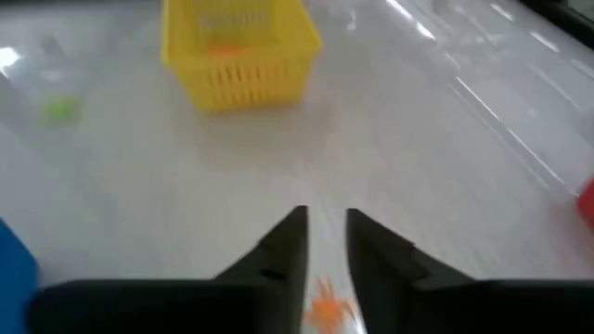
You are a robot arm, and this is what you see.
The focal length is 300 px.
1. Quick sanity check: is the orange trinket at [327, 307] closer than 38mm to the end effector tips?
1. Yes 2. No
2. No
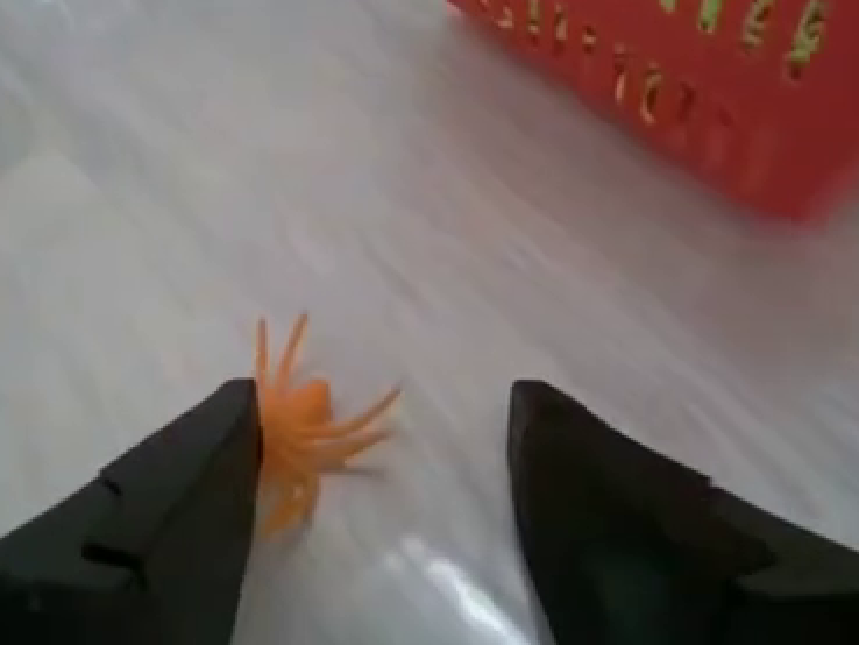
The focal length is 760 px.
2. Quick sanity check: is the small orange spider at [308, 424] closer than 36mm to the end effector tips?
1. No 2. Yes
2. Yes
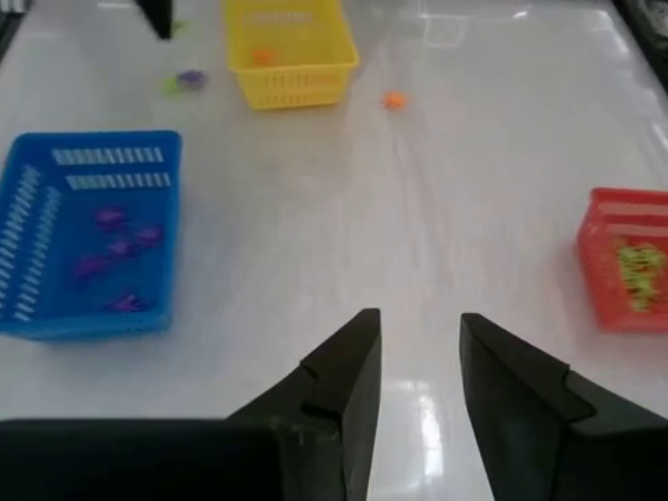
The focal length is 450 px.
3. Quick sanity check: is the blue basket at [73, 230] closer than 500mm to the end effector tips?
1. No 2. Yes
2. Yes
